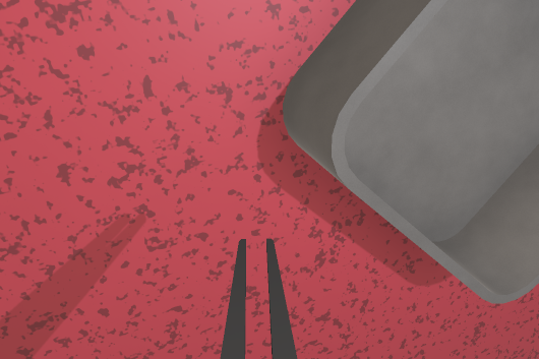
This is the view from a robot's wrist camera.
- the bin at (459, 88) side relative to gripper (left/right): right
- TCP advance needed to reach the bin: 17.1 centimeters
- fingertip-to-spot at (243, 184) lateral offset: 0.7 centimeters to the left
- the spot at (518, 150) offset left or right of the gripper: 23.5 centimeters to the right
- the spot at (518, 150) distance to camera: 33.5 centimeters
